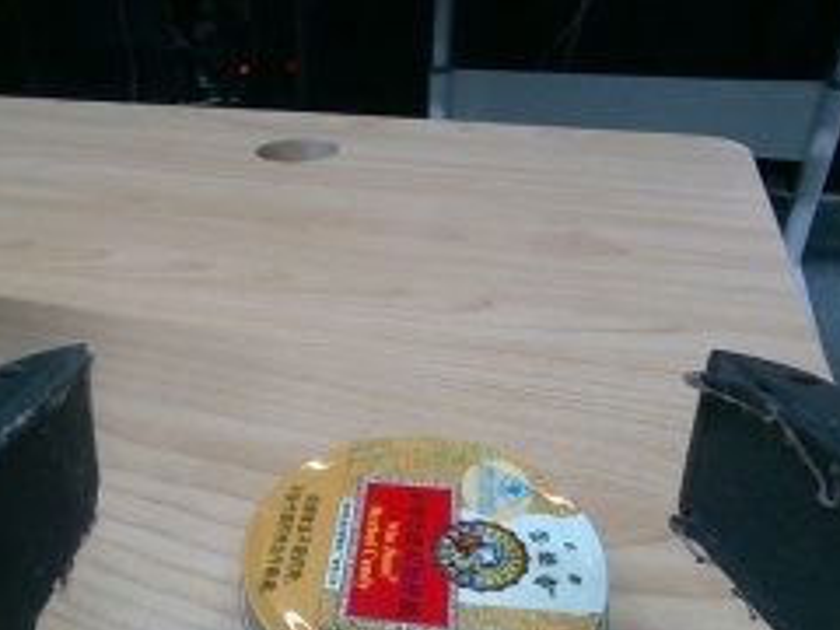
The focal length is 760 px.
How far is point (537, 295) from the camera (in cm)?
29.1
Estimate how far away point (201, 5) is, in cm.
179.4
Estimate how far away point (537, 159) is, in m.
0.433
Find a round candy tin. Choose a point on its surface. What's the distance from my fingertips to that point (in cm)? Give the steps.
Where the fingertips would meet: at (374, 400), depth ~ 11.2 cm
Round candy tin: at (425, 575), depth ~ 14.3 cm
Forward = object depth - fingertip depth = 14.3 - 11.2 = 3.1 cm
Right of the fingertips ~ 1.2 cm
Down from the fingertips ~ 3.5 cm
Straight-line distance = sqrt(forward**2 + right**2 + down**2) = sqrt(3.1**2 + 1.2**2 + 3.5**2) = 4.8 cm
